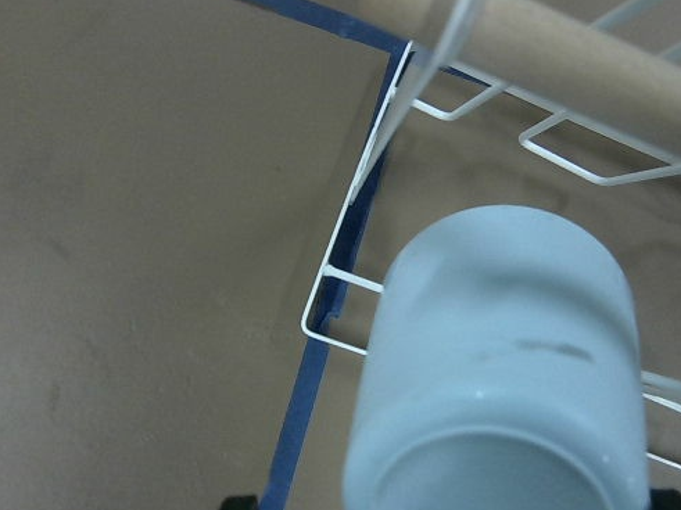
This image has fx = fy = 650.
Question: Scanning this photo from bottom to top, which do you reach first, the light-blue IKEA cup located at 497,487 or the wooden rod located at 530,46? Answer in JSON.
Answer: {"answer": "the light-blue IKEA cup"}

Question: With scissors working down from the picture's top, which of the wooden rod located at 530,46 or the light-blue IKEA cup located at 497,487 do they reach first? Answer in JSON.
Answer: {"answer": "the wooden rod"}

